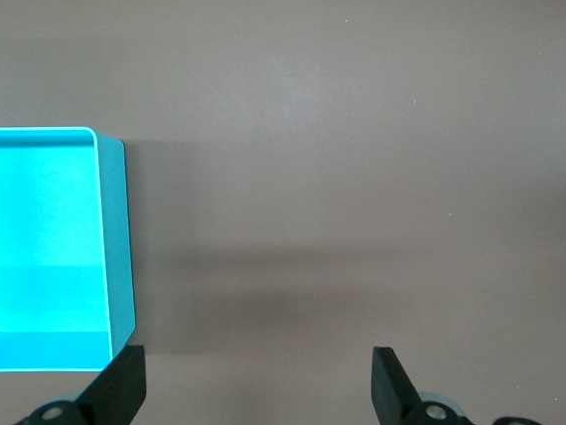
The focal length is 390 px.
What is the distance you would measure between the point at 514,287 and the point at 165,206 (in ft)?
1.82

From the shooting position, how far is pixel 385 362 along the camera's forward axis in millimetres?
134

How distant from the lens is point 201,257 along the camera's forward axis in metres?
0.59

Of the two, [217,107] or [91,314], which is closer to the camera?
[217,107]

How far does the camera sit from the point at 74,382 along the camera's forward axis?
0.62 metres

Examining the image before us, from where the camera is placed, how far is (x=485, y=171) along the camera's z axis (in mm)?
569

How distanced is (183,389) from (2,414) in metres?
0.30

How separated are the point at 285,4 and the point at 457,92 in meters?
0.28

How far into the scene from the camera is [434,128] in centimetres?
56.1

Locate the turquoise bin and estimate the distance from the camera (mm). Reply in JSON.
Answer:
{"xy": [38, 251], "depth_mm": 587}

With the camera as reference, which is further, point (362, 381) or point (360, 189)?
point (362, 381)

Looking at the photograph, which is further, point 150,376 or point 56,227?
point 150,376

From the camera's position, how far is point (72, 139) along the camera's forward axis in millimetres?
535

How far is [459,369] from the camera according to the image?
61.6cm

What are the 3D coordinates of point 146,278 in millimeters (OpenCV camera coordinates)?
(-212, 102, 597)

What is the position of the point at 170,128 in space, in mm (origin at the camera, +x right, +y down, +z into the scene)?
(-165, -123, 563)

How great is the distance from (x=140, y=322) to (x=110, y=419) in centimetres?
52.6

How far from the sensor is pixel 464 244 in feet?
1.92
